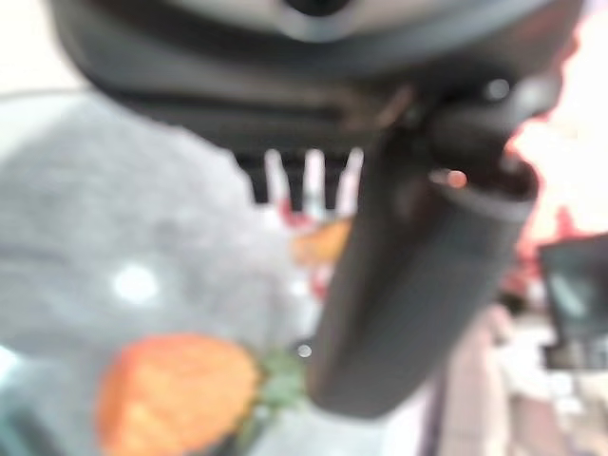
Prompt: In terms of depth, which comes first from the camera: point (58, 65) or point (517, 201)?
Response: point (517, 201)

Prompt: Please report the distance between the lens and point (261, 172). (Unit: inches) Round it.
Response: approx. 5 in

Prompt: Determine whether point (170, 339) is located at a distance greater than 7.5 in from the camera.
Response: yes

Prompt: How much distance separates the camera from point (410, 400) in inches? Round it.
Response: approx. 3 in

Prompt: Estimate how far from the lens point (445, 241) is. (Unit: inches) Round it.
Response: approx. 2 in

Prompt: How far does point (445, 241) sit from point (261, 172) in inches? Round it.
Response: approx. 4 in

